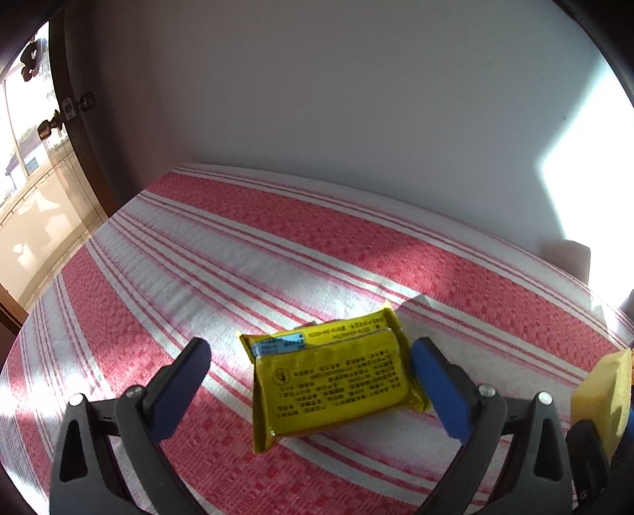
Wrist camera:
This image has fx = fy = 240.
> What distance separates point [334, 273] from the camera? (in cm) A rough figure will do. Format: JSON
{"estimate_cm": 16}
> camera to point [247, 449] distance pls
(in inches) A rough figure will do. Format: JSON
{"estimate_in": 4}
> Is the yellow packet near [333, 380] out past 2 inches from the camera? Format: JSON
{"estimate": true}
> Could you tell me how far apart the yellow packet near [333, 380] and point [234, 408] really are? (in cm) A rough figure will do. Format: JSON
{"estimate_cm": 6}
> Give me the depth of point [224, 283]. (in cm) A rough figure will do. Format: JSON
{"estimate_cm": 16}
